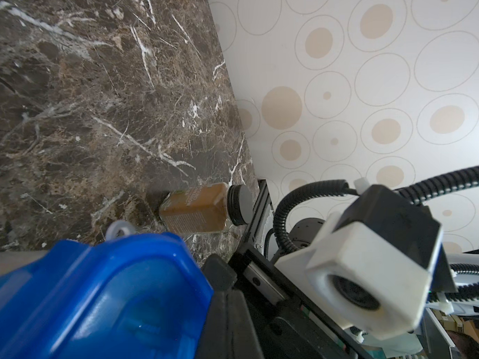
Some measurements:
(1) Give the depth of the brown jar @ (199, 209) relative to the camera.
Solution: Looks like 260 millimeters.
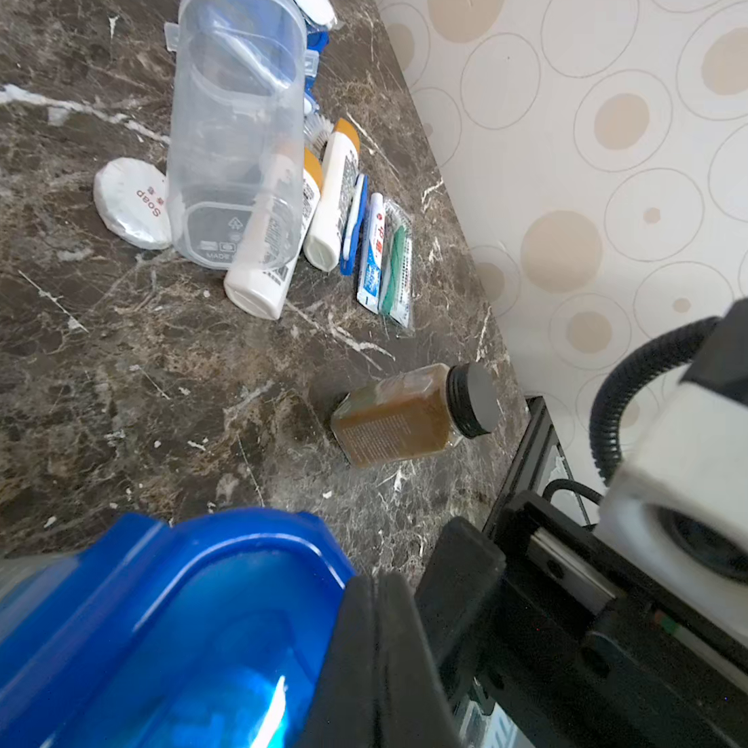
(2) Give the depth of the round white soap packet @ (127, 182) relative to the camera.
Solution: Looks like 234 millimeters.
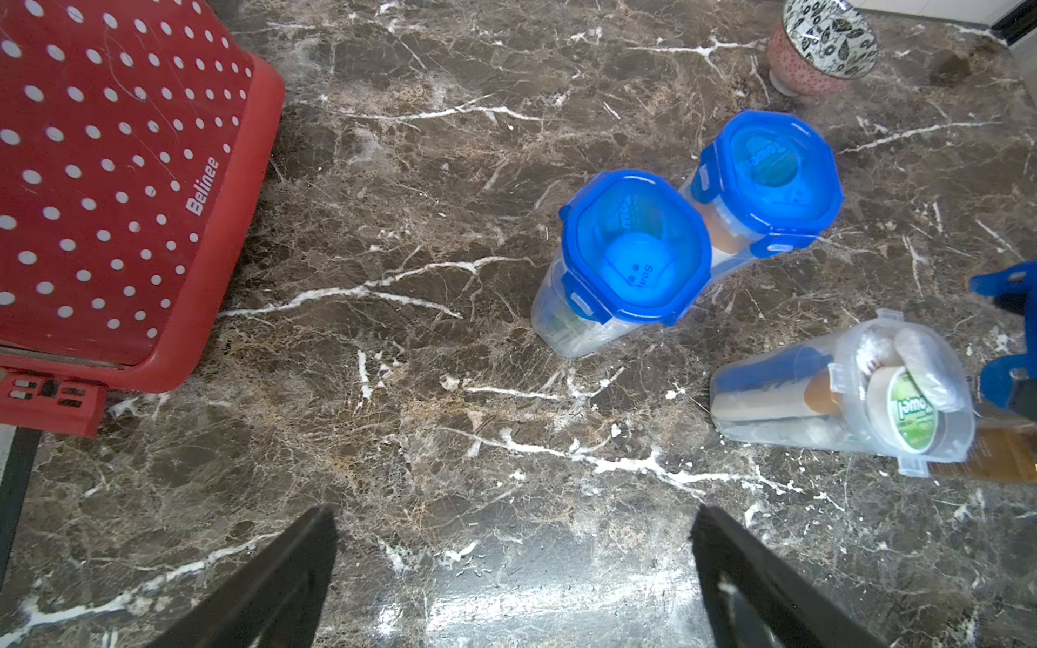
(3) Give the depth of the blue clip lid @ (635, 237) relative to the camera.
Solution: Looks like 198 millimeters.
